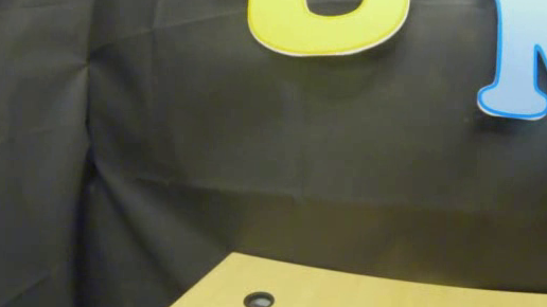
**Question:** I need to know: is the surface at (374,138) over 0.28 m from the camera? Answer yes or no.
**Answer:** yes

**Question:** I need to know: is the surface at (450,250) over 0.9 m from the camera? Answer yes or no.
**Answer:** no

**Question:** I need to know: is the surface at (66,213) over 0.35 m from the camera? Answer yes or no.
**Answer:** yes

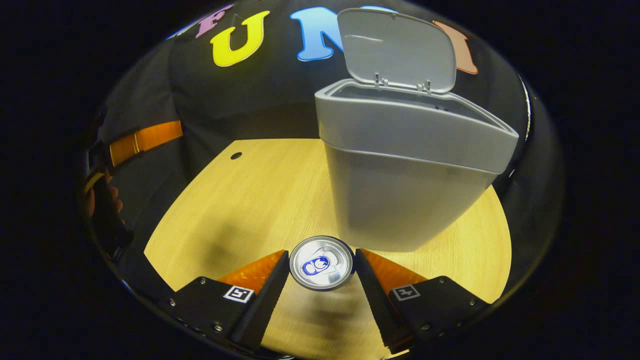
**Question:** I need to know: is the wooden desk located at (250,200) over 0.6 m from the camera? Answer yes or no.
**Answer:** no

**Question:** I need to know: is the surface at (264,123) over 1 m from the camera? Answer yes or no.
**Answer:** no

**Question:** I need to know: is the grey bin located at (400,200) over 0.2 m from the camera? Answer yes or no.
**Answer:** no

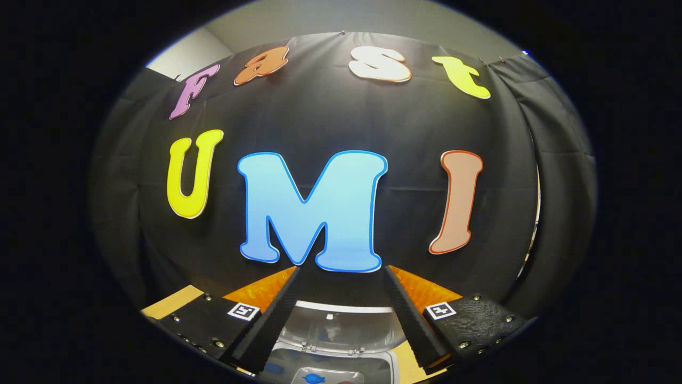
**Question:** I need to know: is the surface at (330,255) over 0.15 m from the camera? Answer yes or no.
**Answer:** yes

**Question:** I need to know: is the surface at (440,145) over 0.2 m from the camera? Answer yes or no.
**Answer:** yes

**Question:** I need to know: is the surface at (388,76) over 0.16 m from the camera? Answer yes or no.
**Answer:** yes

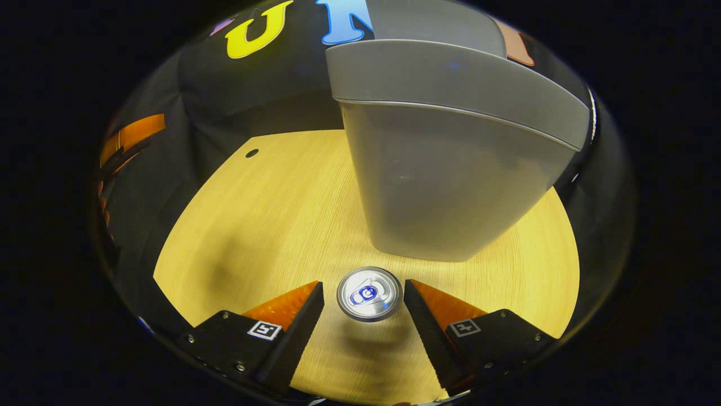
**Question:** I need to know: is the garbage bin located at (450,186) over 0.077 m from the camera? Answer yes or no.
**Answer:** yes

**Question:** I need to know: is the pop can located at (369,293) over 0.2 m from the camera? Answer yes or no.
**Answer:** no

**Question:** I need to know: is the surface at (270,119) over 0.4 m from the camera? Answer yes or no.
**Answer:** yes

